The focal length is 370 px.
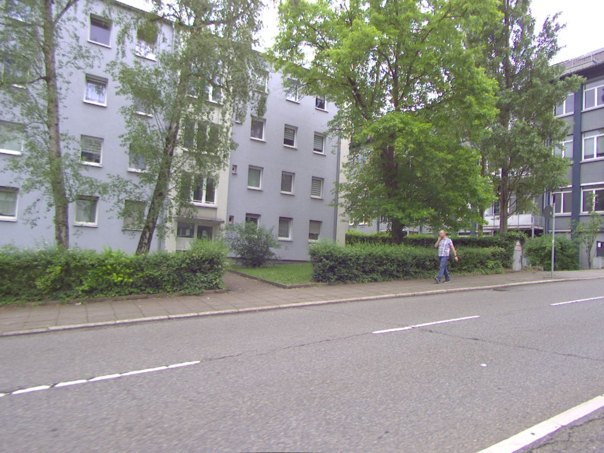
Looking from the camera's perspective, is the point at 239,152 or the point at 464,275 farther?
the point at 239,152

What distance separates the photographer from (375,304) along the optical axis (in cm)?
928

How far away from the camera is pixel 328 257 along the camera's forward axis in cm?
1240

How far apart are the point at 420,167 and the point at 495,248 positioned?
5.12 m

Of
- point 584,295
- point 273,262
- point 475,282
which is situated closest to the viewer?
point 584,295

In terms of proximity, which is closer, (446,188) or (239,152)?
(446,188)

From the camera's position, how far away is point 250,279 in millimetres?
13514

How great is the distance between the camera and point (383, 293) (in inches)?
427

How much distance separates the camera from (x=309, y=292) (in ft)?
35.1

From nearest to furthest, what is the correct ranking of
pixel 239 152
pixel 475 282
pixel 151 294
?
pixel 151 294, pixel 475 282, pixel 239 152

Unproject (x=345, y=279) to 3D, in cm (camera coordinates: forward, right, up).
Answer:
(1283, 147, -174)

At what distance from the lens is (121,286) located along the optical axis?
9.05m

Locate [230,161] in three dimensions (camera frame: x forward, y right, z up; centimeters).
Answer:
(2066, -405, 349)

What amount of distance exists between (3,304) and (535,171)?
2250 cm

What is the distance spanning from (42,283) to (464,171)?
14.5m

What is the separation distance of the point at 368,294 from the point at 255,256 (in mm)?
8100

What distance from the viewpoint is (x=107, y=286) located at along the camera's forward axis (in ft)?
29.2

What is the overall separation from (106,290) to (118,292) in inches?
10.8

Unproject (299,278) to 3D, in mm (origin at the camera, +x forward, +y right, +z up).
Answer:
(12807, -109, -1708)

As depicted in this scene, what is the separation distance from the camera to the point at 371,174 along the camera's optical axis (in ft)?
58.3

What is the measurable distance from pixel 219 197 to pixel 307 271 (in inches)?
333

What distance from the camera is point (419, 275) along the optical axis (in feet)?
49.0
